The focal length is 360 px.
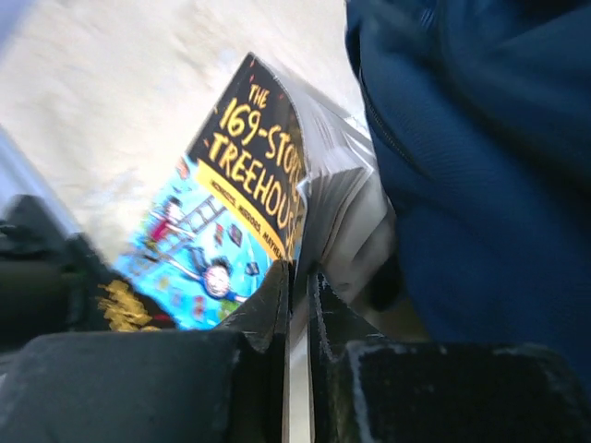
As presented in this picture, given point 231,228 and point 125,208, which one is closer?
point 231,228

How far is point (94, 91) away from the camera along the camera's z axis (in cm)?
30.8

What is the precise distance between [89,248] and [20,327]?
2.92 inches

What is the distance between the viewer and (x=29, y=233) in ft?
0.964

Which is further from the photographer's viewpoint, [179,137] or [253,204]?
[179,137]

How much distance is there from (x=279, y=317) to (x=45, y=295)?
0.236 metres

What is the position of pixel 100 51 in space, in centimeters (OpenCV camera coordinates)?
(-17.6, -15.3, 31.2)

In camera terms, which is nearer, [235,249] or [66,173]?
[235,249]

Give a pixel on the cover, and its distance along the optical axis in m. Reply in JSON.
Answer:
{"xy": [235, 221], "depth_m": 0.190}

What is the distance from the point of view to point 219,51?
0.879ft

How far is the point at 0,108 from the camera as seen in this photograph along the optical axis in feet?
1.143

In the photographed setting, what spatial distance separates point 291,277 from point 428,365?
9.5cm

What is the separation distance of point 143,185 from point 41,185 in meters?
0.115

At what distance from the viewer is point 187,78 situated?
0.275 m

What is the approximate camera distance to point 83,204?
0.297 m

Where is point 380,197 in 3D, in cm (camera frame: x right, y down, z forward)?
(3.6, -1.4, 16.6)

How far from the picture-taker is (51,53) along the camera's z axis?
333mm

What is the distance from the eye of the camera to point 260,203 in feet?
0.581

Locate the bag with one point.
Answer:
(488, 158)
